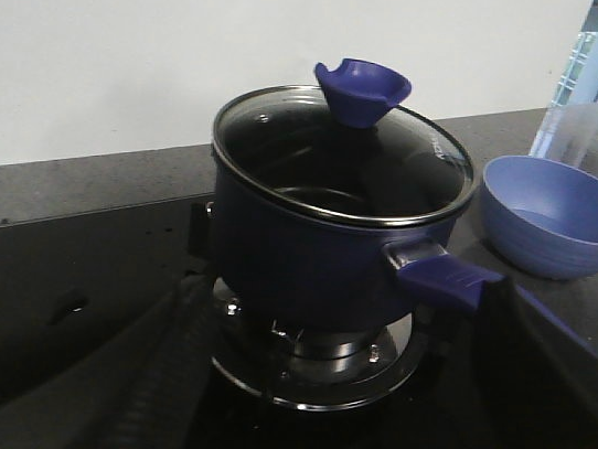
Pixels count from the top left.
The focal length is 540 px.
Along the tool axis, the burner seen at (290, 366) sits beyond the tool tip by 19 cm.
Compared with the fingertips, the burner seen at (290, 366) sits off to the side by 3 cm to the left.
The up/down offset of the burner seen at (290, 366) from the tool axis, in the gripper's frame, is 18 cm down.
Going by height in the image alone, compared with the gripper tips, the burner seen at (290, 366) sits lower.
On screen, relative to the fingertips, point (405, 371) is lower.
